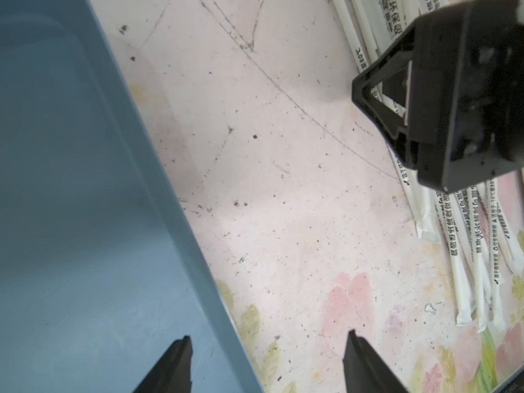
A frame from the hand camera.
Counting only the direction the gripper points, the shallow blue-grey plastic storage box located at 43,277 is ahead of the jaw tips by 4.1 cm.
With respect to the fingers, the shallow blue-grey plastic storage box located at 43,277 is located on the left.
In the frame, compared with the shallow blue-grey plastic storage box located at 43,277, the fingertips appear lower.
